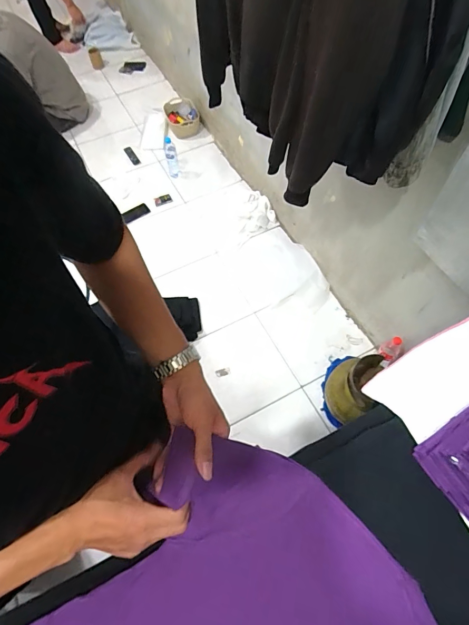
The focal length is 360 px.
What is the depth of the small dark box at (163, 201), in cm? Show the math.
Endpoints: (154, 203), (171, 197)
Actual size ≈ 9.3 cm
Apparent size = √((171 − 154)² + (203 − 197)²) = 18 px
Distance from the camera = focal length × actual size / apparent size = 360 × 9.3 / 18 = 186.0 cm
